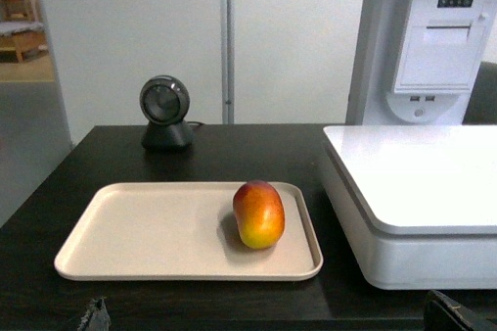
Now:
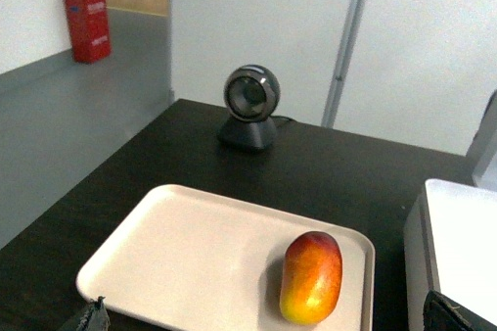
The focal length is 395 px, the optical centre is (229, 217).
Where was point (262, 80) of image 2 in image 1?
[172, 86]
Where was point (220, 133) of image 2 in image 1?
[143, 141]
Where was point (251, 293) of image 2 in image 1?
[214, 241]
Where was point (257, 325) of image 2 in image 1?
[227, 260]
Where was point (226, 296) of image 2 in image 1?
[193, 248]
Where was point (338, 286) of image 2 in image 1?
[281, 210]
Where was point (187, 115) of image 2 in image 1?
[106, 136]
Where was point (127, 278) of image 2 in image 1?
[100, 257]
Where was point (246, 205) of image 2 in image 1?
[185, 185]
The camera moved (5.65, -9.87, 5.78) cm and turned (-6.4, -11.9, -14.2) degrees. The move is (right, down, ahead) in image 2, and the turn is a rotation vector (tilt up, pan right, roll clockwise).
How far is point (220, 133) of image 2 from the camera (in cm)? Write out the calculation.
Match in image 1: (143, 141)
Lens distortion: small
With the camera's turn undone = (143, 141) rotated by (6.4, 11.9, 14.2) degrees = (251, 87)
Parallax in y = 87 − 133 = -46 px
Pixels from centre = 87 − 217 = -130 px
Depth = (focal length × move down − pixels from centre × move ahead) / parallax = (395 × (-9.87) − (-130) × 5.78) / (-46) = (-3898.65 − (-751.4)) / (-46) = -3147.25 / (-46) = 68.4 cm
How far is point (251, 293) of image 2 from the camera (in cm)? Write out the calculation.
Match in image 1: (214, 241)
Lens distortion: small
With the camera's turn undone = (214, 241) rotated by (6.4, 11.9, 14.2) degrees = (296, 203)
Parallax in y = 203 − 293 = -90 px
Pixels from centre = 203 − 217 = -14 px
Depth = (focal length × move down − pixels from centre × move ahead) / parallax = (395 × (-9.87) − (-14) × 5.78) / (-90) = (-3898.65 − (-80.92)) / (-90) = -3817.73 / (-90) = 42.4 cm
